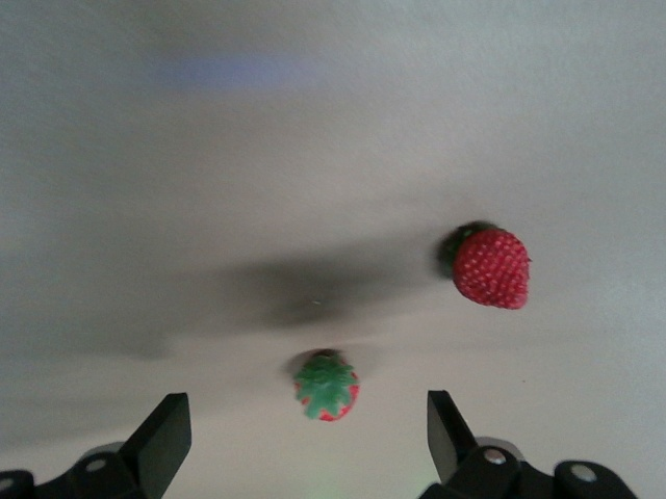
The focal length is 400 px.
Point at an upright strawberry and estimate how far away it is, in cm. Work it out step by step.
Pixel: (325, 385)
Opposite edges: (303, 365), (349, 410)
Apparent size = √((349 - 303)² + (410 - 365)²) = 64 px
Actual size ≈ 3.0 cm
Depth = focal length · actual size / apparent size = 400 · 3.0 / 64 = 18.8 cm
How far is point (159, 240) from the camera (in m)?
0.15
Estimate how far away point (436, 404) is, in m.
0.14
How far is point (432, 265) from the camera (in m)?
0.18
